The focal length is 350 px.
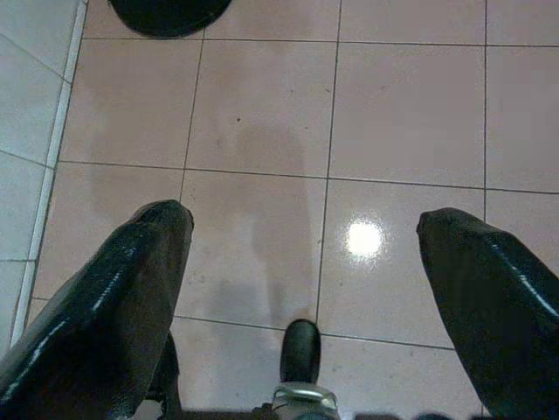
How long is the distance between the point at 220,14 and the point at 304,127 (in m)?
0.314

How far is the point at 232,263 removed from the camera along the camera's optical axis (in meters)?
0.669

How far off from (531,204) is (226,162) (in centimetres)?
56.5

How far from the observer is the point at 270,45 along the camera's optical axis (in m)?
0.732

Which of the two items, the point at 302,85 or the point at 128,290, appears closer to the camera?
the point at 128,290

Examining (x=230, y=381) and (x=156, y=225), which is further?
(x=230, y=381)

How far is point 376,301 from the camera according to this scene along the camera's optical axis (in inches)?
24.84

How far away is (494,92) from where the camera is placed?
0.666 metres

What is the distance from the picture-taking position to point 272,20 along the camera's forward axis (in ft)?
2.427

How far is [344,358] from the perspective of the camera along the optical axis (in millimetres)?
622

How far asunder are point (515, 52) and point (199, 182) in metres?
0.656

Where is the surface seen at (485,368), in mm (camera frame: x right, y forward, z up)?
(44, 75, -35)

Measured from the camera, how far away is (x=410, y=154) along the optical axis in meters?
0.667

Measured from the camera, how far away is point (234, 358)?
64.6 centimetres

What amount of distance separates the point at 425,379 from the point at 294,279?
276 millimetres

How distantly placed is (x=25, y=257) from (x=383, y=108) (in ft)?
2.538

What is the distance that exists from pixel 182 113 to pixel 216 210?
0.716ft

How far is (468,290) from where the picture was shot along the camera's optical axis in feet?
0.253

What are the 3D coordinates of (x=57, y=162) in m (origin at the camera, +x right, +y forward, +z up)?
(-0.472, 0.747, 0.090)

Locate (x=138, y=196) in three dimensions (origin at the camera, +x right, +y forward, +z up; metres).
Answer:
(-0.286, 0.714, 0.017)

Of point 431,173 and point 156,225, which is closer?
point 156,225
